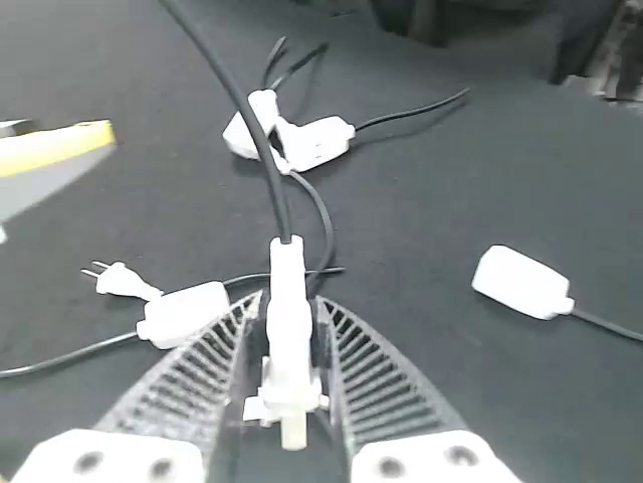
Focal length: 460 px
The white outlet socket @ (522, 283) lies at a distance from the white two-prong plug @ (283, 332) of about 8.6 in.
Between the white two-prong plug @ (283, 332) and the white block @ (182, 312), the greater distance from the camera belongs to the white block.
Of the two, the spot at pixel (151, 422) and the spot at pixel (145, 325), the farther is the spot at pixel (145, 325).
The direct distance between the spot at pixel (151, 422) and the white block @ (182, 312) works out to 8.0 in.
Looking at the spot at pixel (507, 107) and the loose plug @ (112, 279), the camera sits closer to the loose plug @ (112, 279).
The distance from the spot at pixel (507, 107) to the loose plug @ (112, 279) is 13.3 in.
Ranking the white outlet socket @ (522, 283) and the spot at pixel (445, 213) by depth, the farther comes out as the spot at pixel (445, 213).
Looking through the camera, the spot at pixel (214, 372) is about 3.7 in away.
